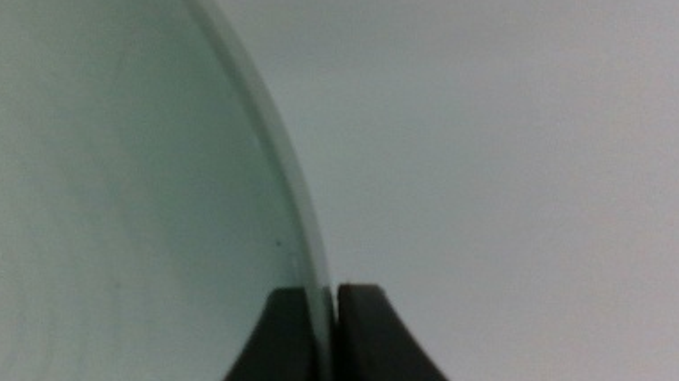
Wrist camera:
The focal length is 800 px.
(1) camera-to-pixel <617, 155> minus camera-to-pixel <157, 121> in cm? Format: JSON
Solution: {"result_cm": 8.5}
(2) Would pixel <163, 45> be farther from the viewpoint than pixel <394, 27>? Format: JSON
Solution: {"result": false}
